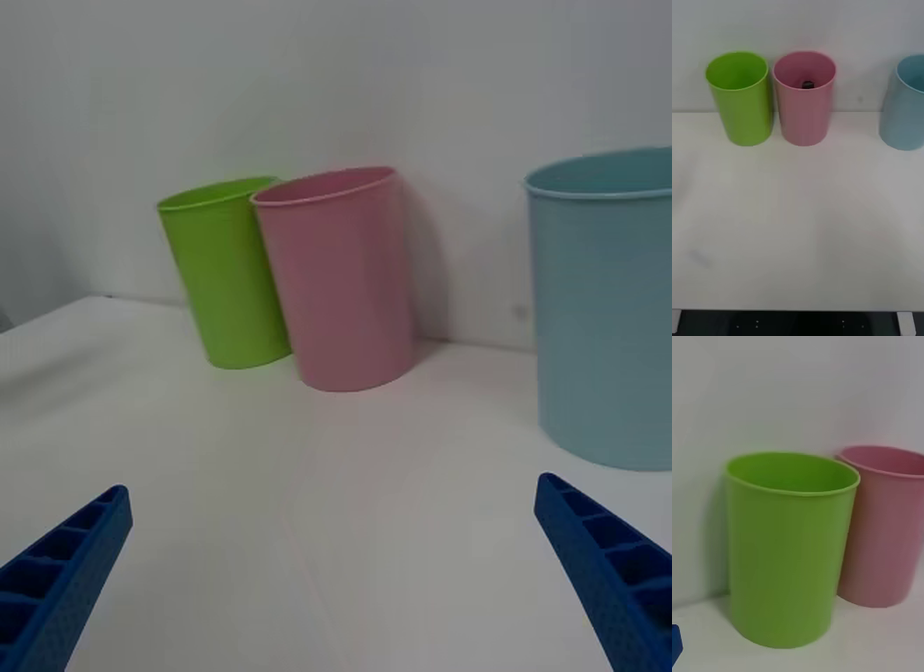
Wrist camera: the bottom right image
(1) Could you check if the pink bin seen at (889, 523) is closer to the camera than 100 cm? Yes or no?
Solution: yes
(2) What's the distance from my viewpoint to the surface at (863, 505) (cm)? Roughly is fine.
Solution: 49 cm
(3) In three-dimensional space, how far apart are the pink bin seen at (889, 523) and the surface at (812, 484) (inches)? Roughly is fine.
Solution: 5 in
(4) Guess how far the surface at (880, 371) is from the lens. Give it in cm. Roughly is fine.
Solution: 55 cm
